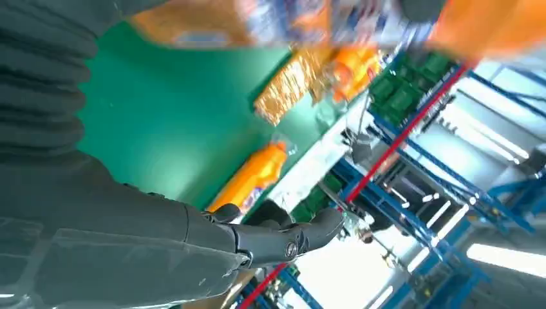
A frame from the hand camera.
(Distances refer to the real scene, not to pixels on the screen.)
d(point 124,176, point 165,189) = 93mm
lens-to-point 393,66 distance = 2888mm
point 195,199 behind point 113,161 (depth) = 226mm
distance camera to point 165,189 = 418mm
